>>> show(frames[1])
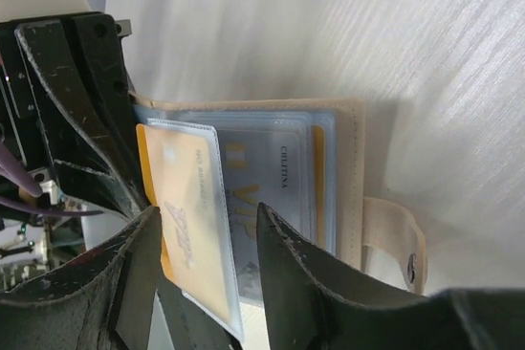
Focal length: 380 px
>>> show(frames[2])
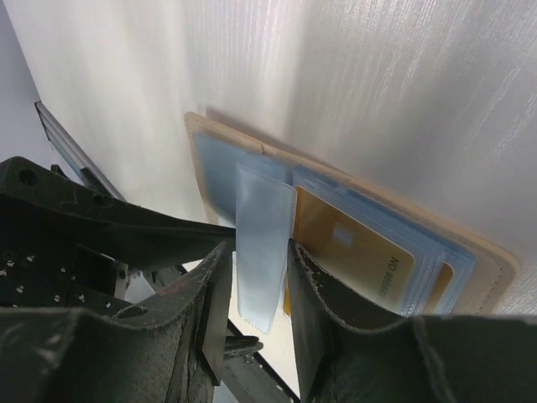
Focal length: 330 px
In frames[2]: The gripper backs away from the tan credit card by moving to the left.
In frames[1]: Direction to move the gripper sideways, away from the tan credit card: right.
